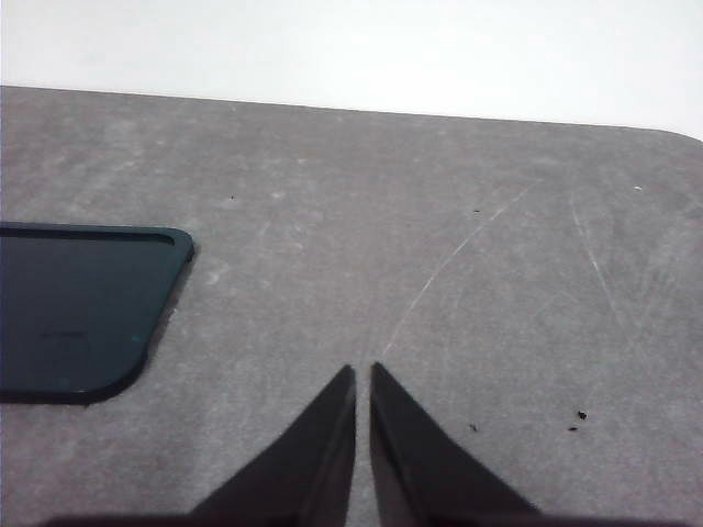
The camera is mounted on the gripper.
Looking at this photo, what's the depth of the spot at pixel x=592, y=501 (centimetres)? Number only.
22.7
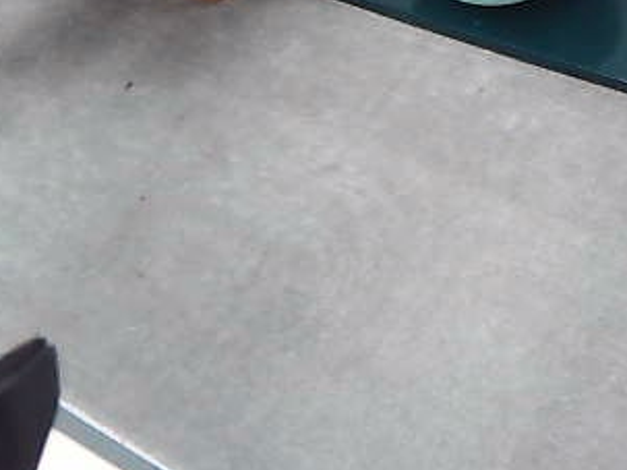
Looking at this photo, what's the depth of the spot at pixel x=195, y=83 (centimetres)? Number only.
51.0
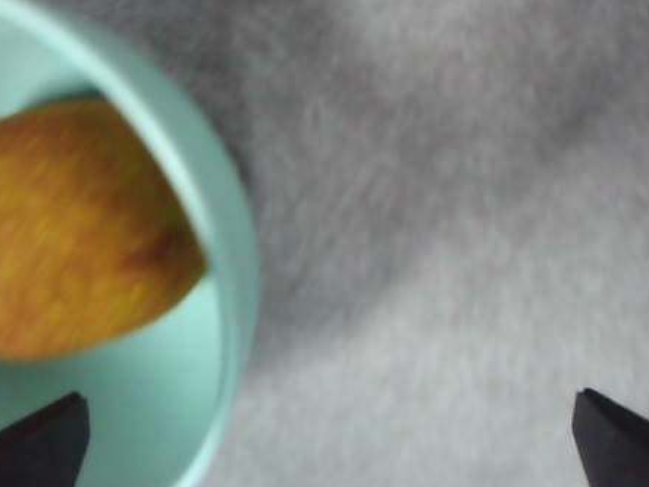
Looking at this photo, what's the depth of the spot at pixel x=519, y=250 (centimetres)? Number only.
15.4
